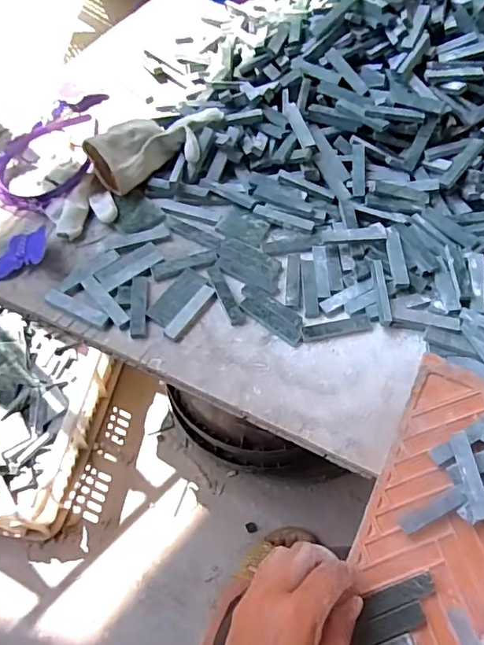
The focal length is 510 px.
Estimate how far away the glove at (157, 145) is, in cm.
51.3
